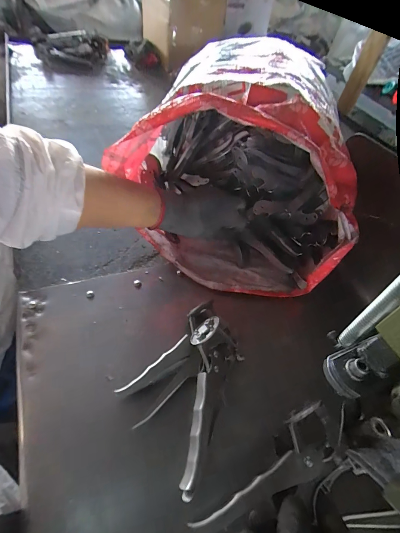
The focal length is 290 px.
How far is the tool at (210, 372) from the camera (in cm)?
32.6
